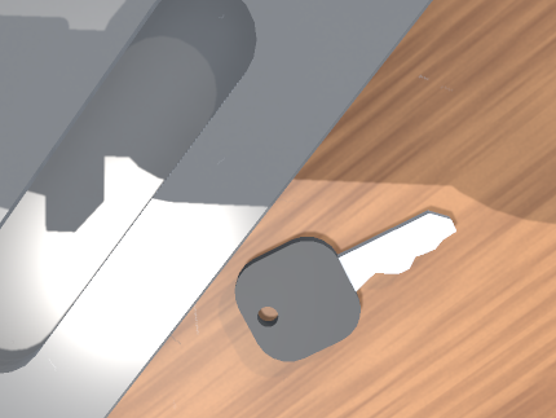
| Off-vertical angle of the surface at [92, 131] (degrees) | 90 |
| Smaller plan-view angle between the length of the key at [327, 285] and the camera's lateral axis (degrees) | 27 |
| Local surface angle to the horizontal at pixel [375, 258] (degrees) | 0 |
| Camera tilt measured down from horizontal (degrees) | 79 |
